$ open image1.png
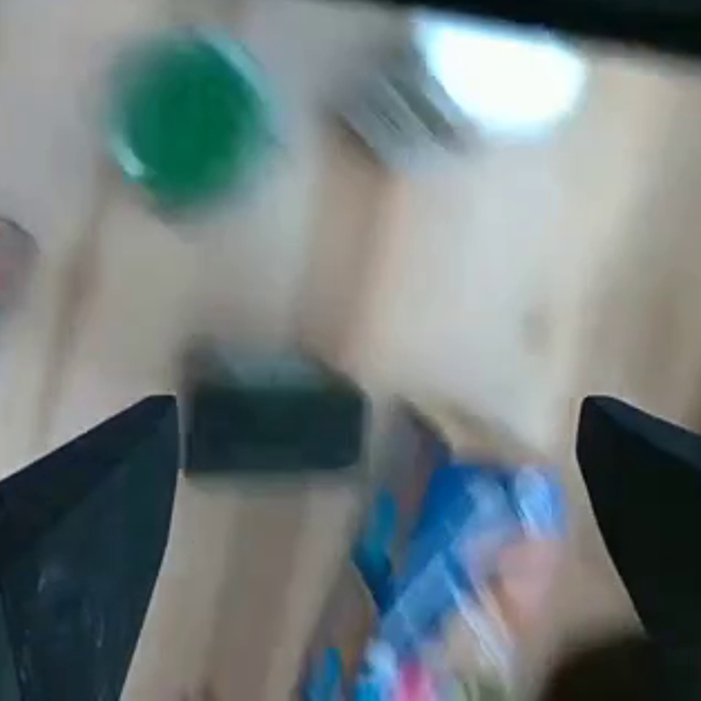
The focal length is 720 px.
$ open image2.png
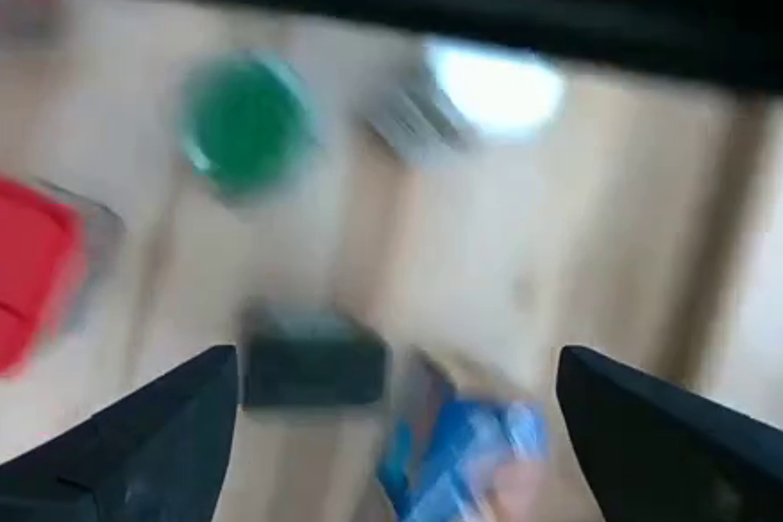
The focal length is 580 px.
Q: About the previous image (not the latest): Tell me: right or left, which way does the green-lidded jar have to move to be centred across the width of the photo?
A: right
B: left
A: A
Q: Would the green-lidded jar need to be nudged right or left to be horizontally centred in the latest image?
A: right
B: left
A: A
